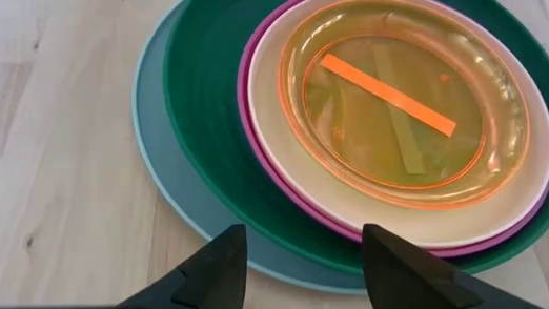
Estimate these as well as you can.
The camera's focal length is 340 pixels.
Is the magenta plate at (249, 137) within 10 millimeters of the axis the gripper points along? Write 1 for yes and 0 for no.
0

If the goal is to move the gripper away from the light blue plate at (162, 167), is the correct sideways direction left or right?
right

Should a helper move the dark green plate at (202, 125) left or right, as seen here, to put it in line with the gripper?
right

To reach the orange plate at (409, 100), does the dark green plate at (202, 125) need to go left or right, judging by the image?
right

